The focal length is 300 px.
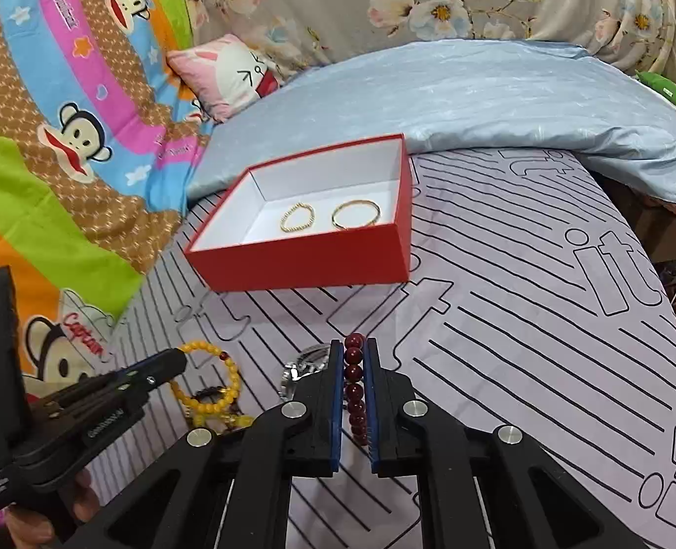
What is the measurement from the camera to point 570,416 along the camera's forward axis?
14.1 centimetres

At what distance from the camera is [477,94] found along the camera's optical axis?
46.5 centimetres

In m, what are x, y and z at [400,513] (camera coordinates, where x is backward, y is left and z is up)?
(-0.144, -0.036, -0.148)

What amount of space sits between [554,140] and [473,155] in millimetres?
134

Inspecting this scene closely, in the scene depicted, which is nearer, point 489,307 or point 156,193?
point 489,307

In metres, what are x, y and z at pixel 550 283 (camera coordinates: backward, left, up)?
(-0.211, -0.177, -0.007)

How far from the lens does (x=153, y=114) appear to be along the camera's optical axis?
65.4 cm

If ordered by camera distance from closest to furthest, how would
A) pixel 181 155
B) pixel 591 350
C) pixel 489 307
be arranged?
pixel 591 350
pixel 489 307
pixel 181 155

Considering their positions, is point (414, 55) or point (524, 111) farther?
point (414, 55)

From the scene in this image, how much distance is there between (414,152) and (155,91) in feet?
2.615

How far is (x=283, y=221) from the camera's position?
1.301 feet

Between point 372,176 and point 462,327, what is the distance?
0.246 metres

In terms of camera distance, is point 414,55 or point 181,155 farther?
point 414,55

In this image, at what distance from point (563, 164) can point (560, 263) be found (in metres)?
0.200

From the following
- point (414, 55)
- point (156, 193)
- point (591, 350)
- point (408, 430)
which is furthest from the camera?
point (414, 55)

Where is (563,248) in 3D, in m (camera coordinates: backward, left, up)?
(-0.227, -0.208, 0.024)

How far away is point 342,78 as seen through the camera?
32.26 inches

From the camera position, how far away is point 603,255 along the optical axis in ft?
0.666

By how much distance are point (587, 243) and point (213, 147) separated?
77.3 centimetres

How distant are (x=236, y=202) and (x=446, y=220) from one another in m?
0.269

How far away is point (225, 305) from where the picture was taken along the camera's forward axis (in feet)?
1.060

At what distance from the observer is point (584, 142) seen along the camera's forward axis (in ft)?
1.013

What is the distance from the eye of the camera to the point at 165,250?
46.9 cm
